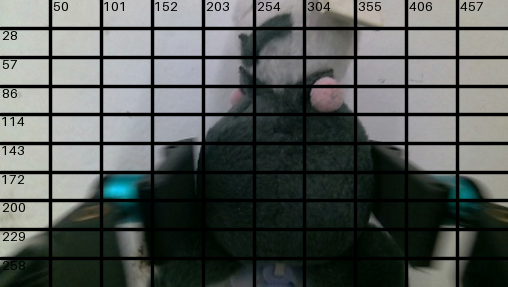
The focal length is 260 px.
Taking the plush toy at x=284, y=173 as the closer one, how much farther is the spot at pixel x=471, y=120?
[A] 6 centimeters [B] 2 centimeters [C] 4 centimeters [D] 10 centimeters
A
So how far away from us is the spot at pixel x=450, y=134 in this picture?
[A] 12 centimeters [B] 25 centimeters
A
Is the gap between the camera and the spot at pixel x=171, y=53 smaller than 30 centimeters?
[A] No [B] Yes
B
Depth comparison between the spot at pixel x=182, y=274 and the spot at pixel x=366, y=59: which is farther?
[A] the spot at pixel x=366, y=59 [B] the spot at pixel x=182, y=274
A
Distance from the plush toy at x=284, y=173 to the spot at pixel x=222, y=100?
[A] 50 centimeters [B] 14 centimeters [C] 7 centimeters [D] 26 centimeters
C
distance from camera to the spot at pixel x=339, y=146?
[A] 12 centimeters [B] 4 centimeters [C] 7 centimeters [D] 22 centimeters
C
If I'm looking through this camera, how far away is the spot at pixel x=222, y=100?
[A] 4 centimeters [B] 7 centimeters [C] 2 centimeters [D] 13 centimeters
D
